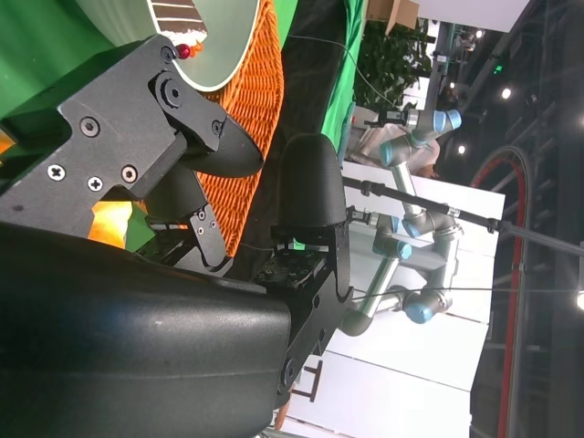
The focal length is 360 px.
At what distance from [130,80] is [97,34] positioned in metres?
0.212

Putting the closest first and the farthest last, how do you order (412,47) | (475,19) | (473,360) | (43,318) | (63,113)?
(43,318) < (63,113) < (473,360) < (475,19) < (412,47)

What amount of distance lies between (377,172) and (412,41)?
3.023 meters

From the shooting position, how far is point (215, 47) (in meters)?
0.303

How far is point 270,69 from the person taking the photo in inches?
19.02

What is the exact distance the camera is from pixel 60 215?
8.6 cm

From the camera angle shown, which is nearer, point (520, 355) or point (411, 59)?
point (520, 355)

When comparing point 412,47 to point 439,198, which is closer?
point 439,198

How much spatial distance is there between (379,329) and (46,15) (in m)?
1.928

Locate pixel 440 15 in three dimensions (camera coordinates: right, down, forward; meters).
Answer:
(1.003, -1.419, 2.445)

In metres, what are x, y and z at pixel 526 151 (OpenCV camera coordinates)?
(2.764, -0.795, 4.205)

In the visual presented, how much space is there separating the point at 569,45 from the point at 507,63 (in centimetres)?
97.9

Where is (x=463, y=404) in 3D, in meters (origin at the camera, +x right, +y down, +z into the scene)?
(0.852, 0.955, 1.792)

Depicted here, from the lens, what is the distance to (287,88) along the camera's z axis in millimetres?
1072

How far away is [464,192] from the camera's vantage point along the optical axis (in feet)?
6.426

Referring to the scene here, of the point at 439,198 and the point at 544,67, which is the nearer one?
the point at 439,198

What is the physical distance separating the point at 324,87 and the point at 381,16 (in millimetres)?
1472

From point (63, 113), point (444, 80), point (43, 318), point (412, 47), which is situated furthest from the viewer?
point (444, 80)

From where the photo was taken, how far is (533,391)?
3481 mm

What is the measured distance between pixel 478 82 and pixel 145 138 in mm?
5786

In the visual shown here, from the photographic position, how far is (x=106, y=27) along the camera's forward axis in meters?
0.224

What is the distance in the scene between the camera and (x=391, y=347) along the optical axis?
188.2 cm

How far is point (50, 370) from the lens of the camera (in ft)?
0.206
